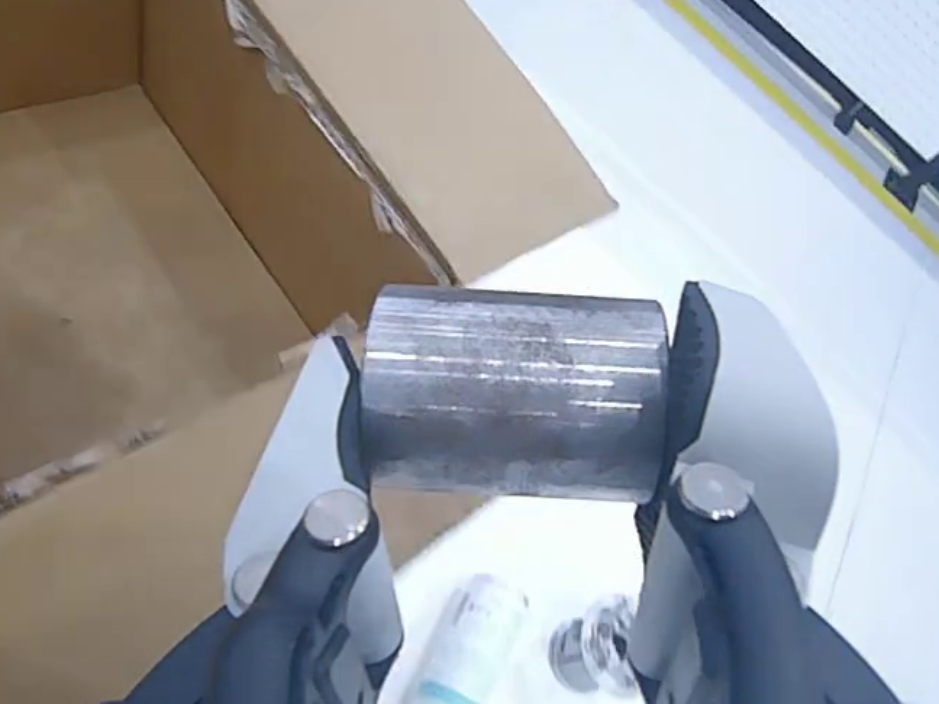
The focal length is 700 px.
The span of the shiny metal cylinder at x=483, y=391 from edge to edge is 3.3 cm.
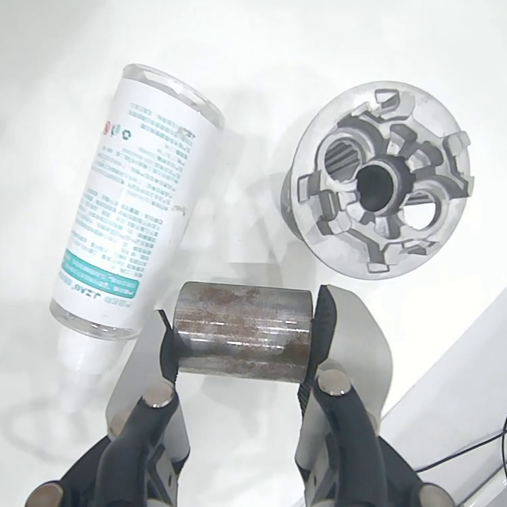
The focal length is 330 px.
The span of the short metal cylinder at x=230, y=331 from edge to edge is 3.2 cm.
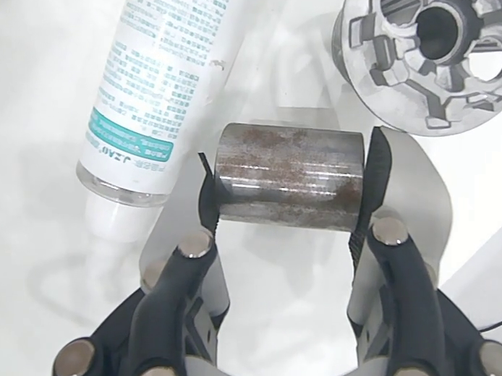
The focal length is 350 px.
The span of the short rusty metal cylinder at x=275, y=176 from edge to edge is 3.2 cm.
